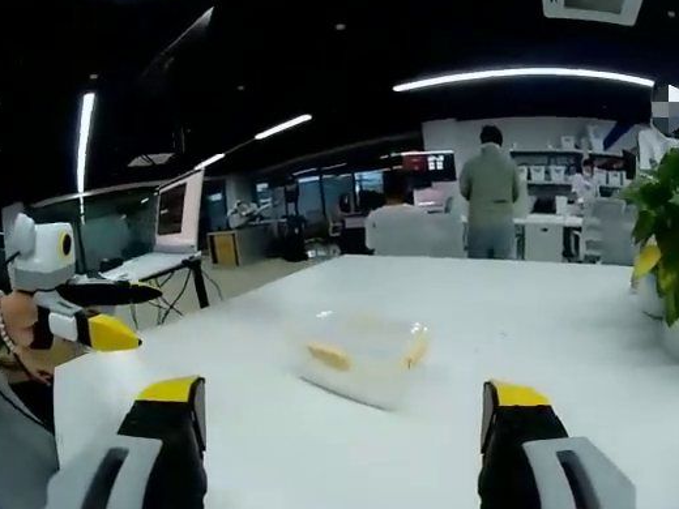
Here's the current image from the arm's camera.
<question>From the camera's viewpoint, is the surface at (555, 210) closer in than the surface at (478, 317)? Return JSON.</question>
<answer>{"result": false}</answer>
<question>Looking at this photo, what's the depth of the surface at (560, 218)? Report lengths in centimetres. A rough figure will do. Return JSON.</question>
<answer>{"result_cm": 233}</answer>
<question>What's the depth of the surface at (473, 443) in this frame? Report lengths in centimetres. A rough figure will do. Return JSON.</question>
<answer>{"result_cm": 21}</answer>
<question>What's the camera depth reading for the surface at (443, 248)? Report lengths in centimetres. A rough figure will do. Return JSON.</question>
<answer>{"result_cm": 137}</answer>
